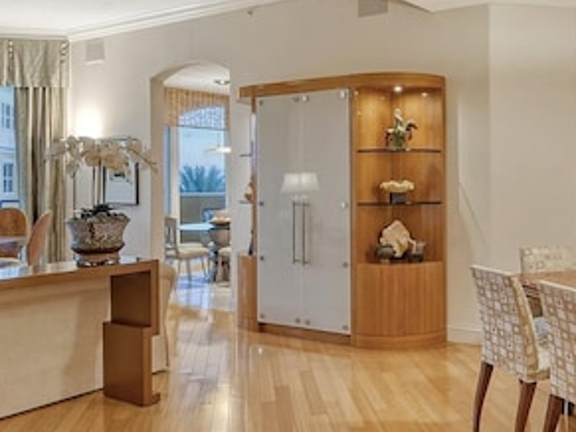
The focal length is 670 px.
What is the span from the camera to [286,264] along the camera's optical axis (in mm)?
5597

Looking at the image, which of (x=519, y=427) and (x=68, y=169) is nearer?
(x=519, y=427)

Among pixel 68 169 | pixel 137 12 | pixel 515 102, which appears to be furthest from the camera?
pixel 137 12

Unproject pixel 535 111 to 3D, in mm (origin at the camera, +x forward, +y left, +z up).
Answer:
(4987, -1920, 807)

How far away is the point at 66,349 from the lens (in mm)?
4161

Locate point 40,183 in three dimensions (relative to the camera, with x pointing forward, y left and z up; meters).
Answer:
(8.07, 2.72, 0.38)

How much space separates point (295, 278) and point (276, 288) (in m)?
0.23

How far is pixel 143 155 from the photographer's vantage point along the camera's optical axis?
12.9 ft

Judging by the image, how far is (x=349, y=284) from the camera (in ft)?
17.0

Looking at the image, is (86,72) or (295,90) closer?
(295,90)

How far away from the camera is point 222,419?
3.74 meters

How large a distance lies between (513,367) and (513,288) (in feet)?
1.30

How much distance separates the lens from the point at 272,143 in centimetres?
560

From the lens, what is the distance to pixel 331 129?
5.22 meters

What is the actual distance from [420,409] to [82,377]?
2.00 m

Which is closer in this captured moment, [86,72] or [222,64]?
[222,64]

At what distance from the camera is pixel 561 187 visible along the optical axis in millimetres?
5050

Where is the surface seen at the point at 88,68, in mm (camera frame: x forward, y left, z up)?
(7964, 2202, 1669)

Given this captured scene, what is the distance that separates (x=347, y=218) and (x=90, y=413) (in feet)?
7.30

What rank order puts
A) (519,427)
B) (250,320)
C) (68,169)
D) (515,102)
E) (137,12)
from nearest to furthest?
1. (519,427)
2. (68,169)
3. (515,102)
4. (250,320)
5. (137,12)

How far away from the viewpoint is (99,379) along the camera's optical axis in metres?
4.32

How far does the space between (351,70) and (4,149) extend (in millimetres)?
4501

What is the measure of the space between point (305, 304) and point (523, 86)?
2433 mm
